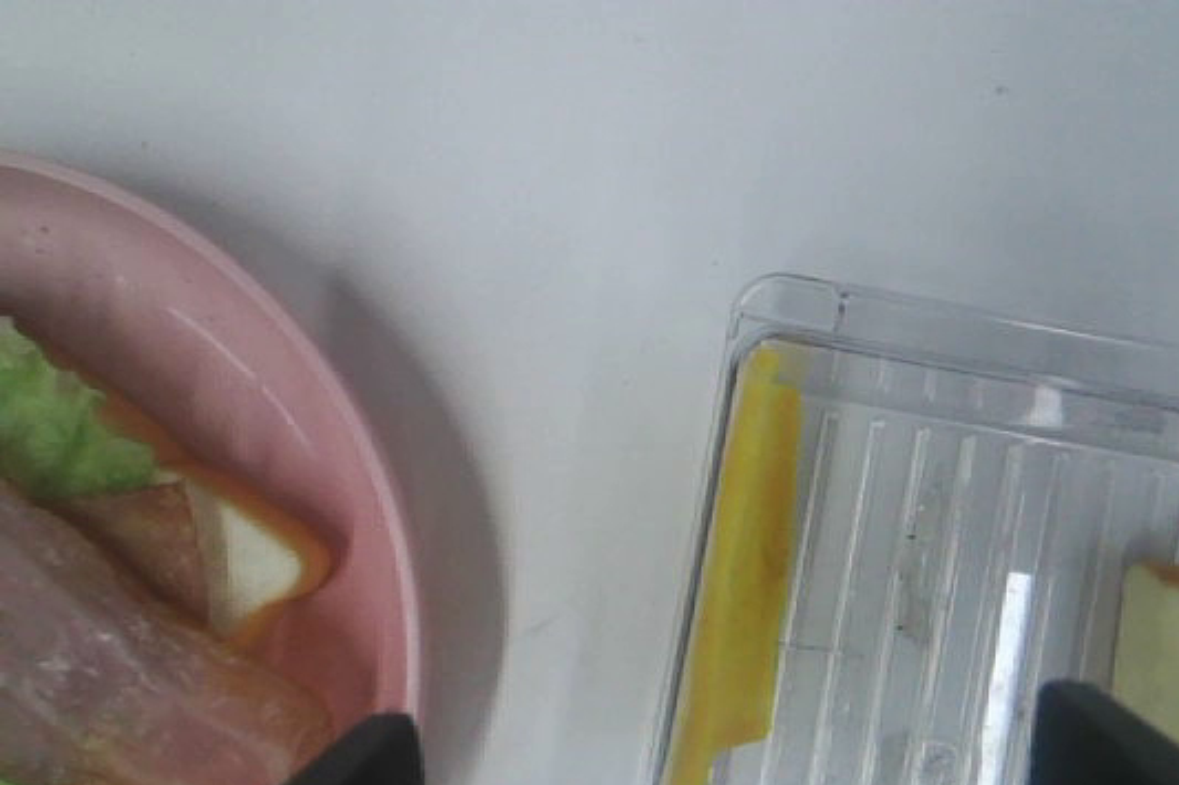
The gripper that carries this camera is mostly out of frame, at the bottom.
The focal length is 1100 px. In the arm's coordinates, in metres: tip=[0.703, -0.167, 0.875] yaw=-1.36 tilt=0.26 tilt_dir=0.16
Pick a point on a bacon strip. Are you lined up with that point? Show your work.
Bacon strip: at (140, 724)
Spot straight below the gripper: (691, 619)
Offset right in the picture ≈ -0.104 m
Offset up in the picture ≈ -0.024 m
Picture right, in the arm's axes = (cos(yaw), sin(yaw)) = (cos(-1.36), sin(-1.36)) = (0.209, -0.978)
Picture up, in the arm's axes = (-sin(yaw), cos(yaw)) = (0.978, 0.209)
Move = offset right × picture right + offset up × picture up = -0.104 × (0.209, -0.978) + (-0.024) × (0.978, 0.209) = (-0.045, 0.097) m
New position = tip + move = (0.703, -0.167) + (-0.045, 0.097) = (0.658, -0.070) m
Distance to move = √((-0.045)² + 0.097²) = 0.107 m
Lined up (within 0.02 m)? 0.107 ≥ 0.02, so no
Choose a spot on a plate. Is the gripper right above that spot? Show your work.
Plate: at (111, 281)
Spot straight below the gripper: (691, 619)
Offset right in the picture ≈ -0.125 m
Offset up in the picture ≈ 0.062 m
Picture right, in the arm's axes = (cos(yaw), sin(yaw)) = (cos(-1.36), sin(-1.36)) = (0.209, -0.978)
Picture up, in the arm's axes = (-sin(yaw), cos(yaw)) = (0.978, 0.209)
Move = offset right × picture right + offset up × picture up = -0.125 × (0.209, -0.978) + 0.062 × (0.978, 0.209) = (0.035, 0.135) m
New position = tip + move = (0.703, -0.167) + (0.035, 0.135) = (0.738, -0.032) m
Distance to move = √(0.035² + 0.135²) = 0.139 m
Lined up (within 0.02 m)? 0.139 ≥ 0.02, so no
